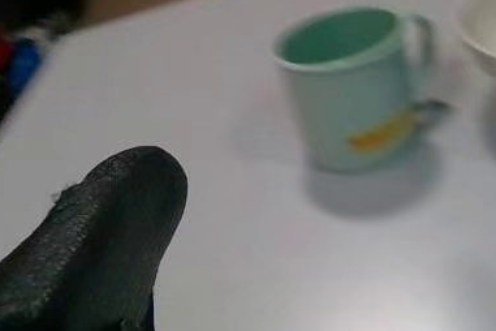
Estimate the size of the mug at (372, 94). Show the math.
True span: about 9.9 cm
Edge pixels: (342, 10), (393, 152)
Span in pixels = sqrt((393 - 342)^2 + (152 - 10)^2) = 151 px
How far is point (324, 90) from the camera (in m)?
0.30
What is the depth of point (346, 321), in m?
0.25
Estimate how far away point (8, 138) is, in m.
0.51
